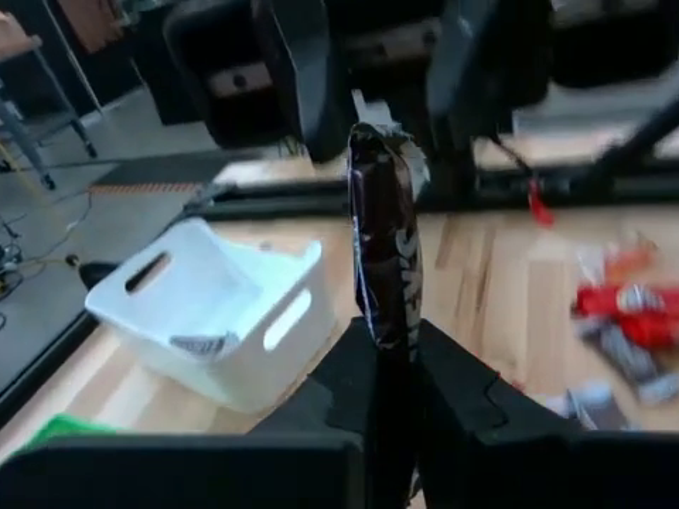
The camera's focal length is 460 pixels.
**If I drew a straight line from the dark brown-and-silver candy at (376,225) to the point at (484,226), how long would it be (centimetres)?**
42.5 cm

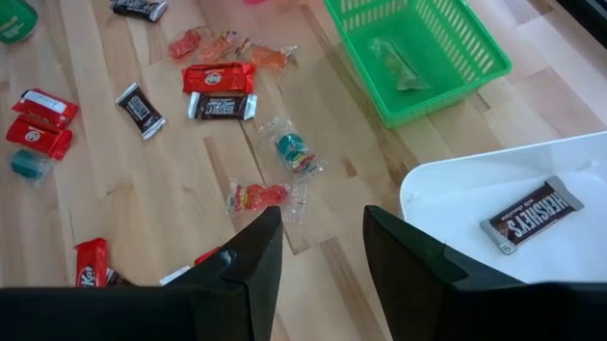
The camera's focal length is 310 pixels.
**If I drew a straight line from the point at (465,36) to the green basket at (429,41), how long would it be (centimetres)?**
4.8 cm

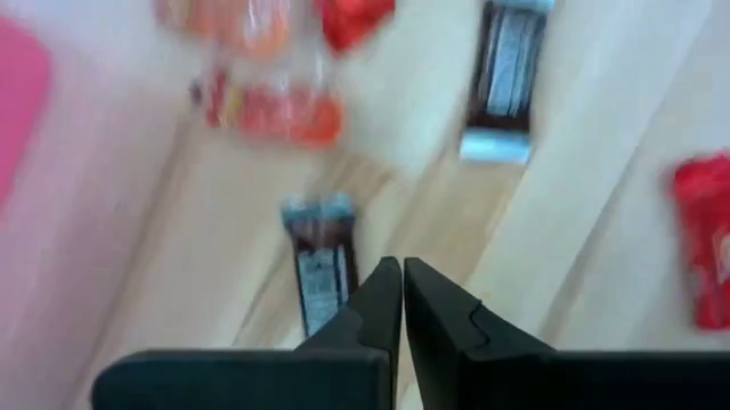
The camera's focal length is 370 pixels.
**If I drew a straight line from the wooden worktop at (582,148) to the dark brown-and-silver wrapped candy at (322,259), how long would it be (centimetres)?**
13.0 cm

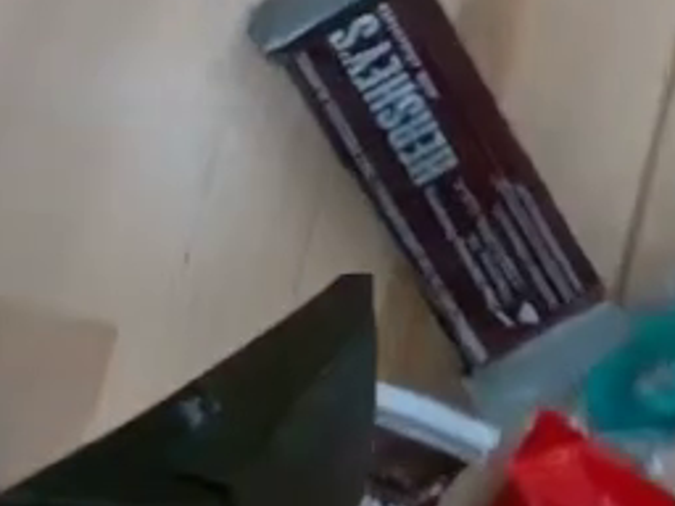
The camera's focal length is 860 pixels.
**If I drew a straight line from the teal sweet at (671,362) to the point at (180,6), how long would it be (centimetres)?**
11.1 cm

